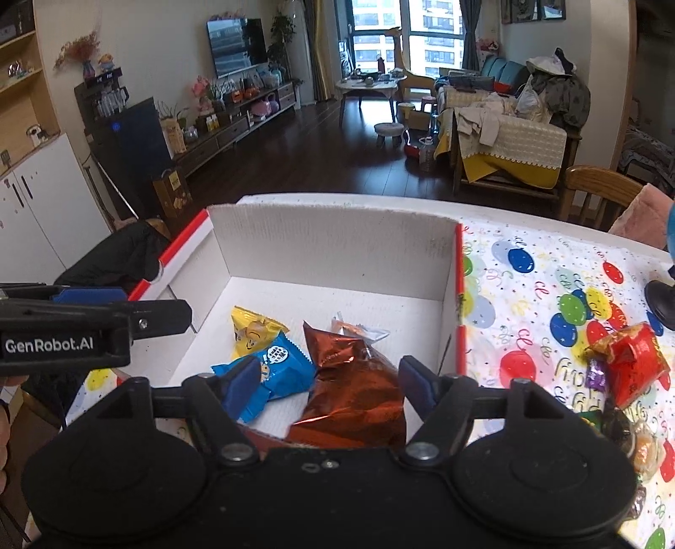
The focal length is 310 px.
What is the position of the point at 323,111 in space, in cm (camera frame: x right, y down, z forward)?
(-10.7, -228.9, 363.9)

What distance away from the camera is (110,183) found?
1.699 m

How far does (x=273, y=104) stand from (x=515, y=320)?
378.6 cm

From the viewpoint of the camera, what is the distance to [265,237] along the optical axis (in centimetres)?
34.2

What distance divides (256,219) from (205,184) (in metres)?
2.376

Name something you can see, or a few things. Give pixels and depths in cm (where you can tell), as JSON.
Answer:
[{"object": "foil bag", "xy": [350, 389]}, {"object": "red crumpled foil snack wrapper", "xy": [633, 363]}, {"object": "small purple wrapped candy", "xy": [597, 374]}, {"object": "balloon-print birthday tablecloth", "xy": [544, 304], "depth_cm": 31.4}]

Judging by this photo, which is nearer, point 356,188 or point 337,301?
point 337,301

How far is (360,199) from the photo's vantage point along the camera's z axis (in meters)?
0.509

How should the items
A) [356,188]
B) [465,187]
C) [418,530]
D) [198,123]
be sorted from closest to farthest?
1. [418,530]
2. [465,187]
3. [356,188]
4. [198,123]

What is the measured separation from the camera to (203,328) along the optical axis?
34.4 centimetres

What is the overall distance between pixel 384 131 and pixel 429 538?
286.4cm

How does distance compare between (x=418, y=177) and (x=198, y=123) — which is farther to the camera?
(x=198, y=123)

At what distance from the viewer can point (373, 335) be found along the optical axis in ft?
1.018

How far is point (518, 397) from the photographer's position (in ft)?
0.244

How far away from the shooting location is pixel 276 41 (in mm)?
3131

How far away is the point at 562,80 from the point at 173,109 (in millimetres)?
2954

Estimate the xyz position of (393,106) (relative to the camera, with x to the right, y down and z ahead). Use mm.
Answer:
(630, -1849, 2790)

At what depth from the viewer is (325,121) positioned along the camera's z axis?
329.0 cm
